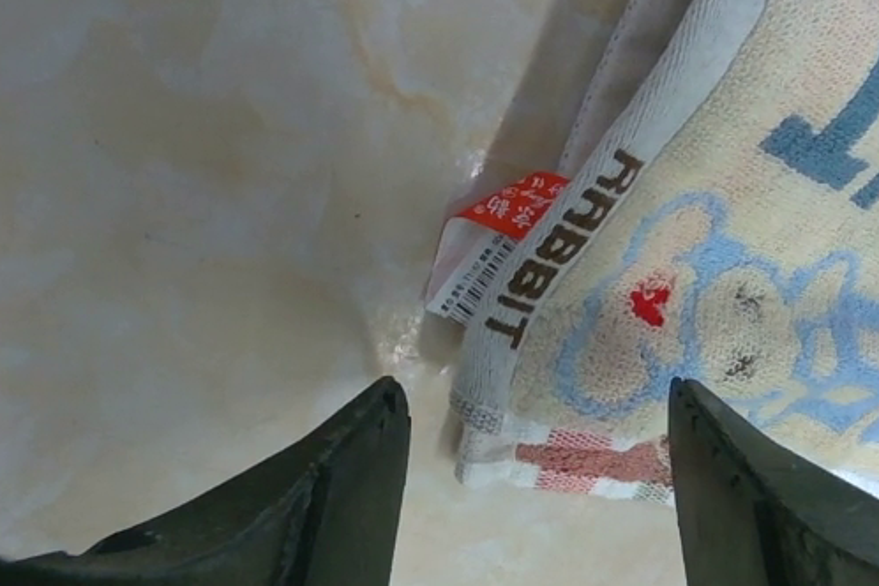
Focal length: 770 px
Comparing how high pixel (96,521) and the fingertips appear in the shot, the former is lower.
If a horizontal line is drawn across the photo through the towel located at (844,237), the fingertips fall below it.
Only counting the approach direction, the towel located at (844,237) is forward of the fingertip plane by 4.7 centimetres.
